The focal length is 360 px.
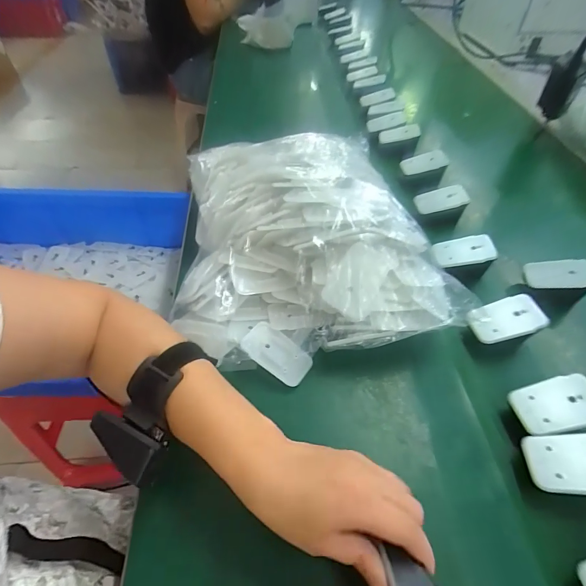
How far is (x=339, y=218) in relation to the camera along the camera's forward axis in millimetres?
348

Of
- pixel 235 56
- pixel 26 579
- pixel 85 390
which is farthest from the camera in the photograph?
pixel 235 56

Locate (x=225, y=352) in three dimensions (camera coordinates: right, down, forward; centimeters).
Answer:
(-6.6, 5.8, 34.8)

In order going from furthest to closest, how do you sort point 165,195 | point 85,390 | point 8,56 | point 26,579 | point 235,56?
1. point 8,56
2. point 235,56
3. point 165,195
4. point 85,390
5. point 26,579

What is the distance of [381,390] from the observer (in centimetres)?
34.3

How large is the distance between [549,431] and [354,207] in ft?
0.848

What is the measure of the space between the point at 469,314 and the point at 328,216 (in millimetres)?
164

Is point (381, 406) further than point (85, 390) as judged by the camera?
No

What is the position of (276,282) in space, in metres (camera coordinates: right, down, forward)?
(-0.018, -0.011, 0.386)

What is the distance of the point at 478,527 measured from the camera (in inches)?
10.59

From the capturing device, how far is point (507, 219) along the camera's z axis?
2.381ft

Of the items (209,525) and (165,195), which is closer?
(209,525)

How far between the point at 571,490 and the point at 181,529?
29.2 cm

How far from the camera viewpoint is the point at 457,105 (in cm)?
113.5

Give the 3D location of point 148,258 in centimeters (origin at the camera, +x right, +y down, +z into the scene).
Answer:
(-30.0, -7.3, 74.3)

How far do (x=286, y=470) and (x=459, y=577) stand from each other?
15.7 cm

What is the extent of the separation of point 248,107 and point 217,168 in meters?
0.973

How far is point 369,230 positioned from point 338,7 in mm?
1004

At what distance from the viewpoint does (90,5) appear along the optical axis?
1.815m

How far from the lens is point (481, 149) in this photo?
1.139 meters

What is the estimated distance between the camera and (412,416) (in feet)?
1.068

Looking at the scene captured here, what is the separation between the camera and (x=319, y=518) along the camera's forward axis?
21.5 cm

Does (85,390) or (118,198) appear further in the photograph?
(118,198)
